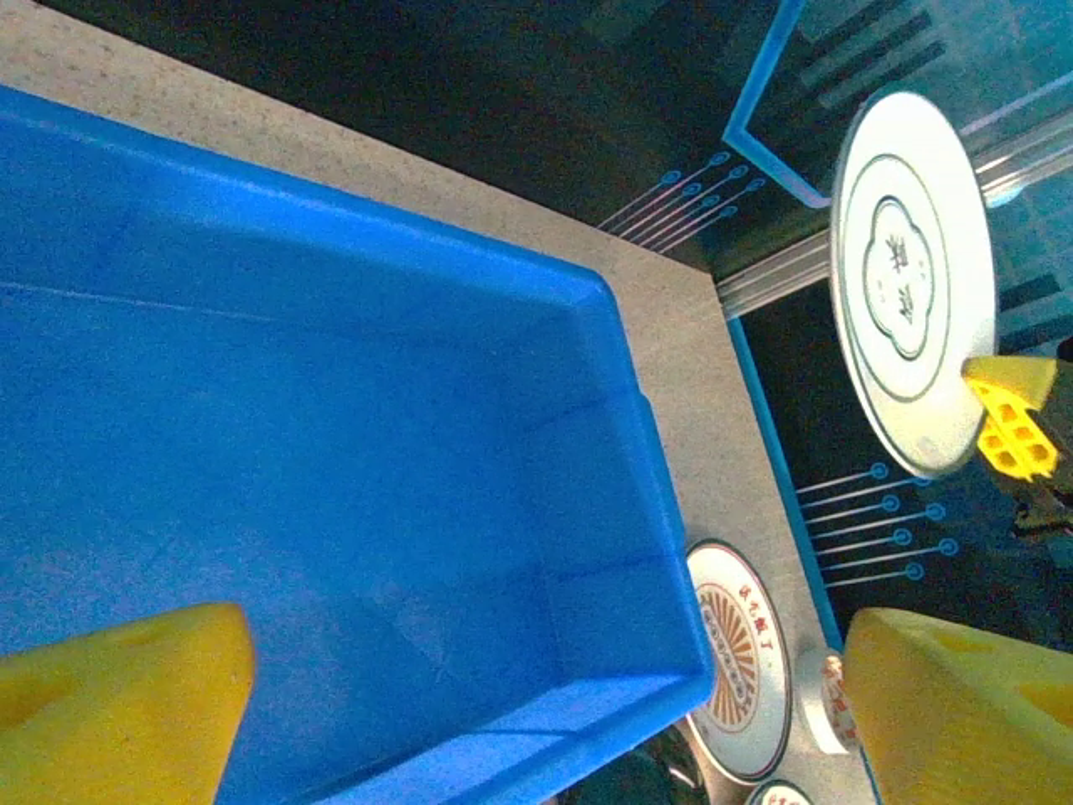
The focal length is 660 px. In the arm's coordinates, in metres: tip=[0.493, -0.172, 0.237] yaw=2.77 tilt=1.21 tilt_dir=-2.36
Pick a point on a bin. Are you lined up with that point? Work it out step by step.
Bin: at (337, 472)
Spot straight below the gripper: (91, 726)
Error right in the picture ≈ 0.070 m
Error up in the picture ≈ 0.120 m
Picture right, in the arm's axes = (cos(yaw), sin(yaw)) = (cos(2.77), sin(2.77)) = (-0.932, 0.363)
Picture up, in the arm's axes = (-sin(yaw), cos(yaw)) = (-0.363, -0.932)
Move = error right * picture right + error up * picture up = 0.070 * (-0.932, 0.363) + 0.120 * (-0.363, -0.932) = (-0.109, -0.086) m
Target = tip + move = (0.493, -0.172) + (-0.109, -0.086) = (0.384, -0.258) m
Length of the move = sqrt((-0.109)^2 + (-0.086)^2) = 0.139 m
Lined up (within 0.02 m)? 0.139 >= 0.02, so no
